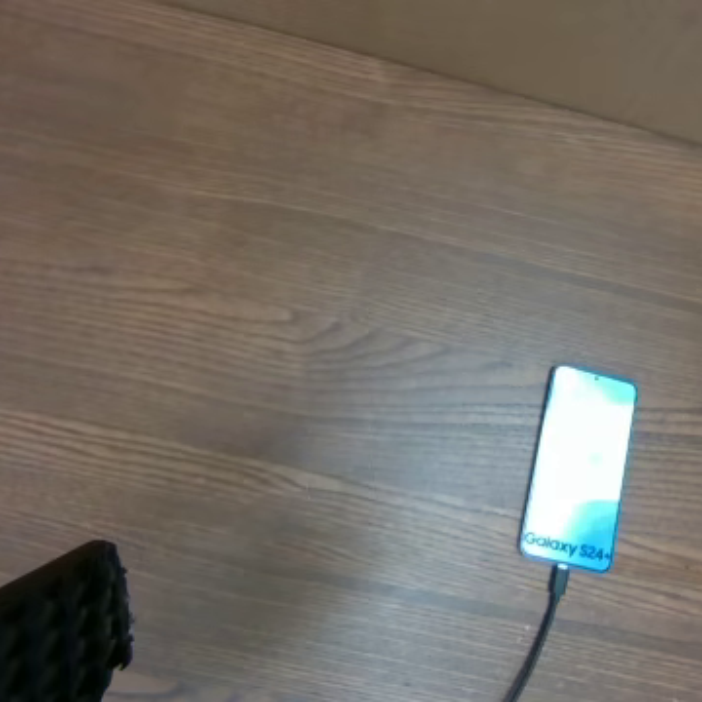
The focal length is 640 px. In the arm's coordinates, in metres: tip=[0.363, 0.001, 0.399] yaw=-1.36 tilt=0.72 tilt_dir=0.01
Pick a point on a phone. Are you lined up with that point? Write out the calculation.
Phone: at (572, 517)
Where the gripper would land if it went straight down: (337, 524)
Gap right in the image ≈ 0.184 m
Gap up in the image ≈ 0.007 m
Image right, in the arm's axes = (cos(yaw), sin(yaw)) = (cos(-1.36), sin(-1.36)) = (0.209, -0.978)
Image up, in the arm's axes = (-sin(yaw), cos(yaw)) = (0.978, 0.209)
Move = gap right × image right + gap up × image up = 0.184 × (0.209, -0.978) + 0.007 × (0.978, 0.209) = (0.045, -0.178) m
New position = tip + move = (0.363, 0.001) + (0.045, -0.178) = (0.408, -0.177) m
Length of the move = √(0.045² + (-0.178)²) = 0.184 m
Lined up (within 0.02 m)? 0.184 ≥ 0.02, so no
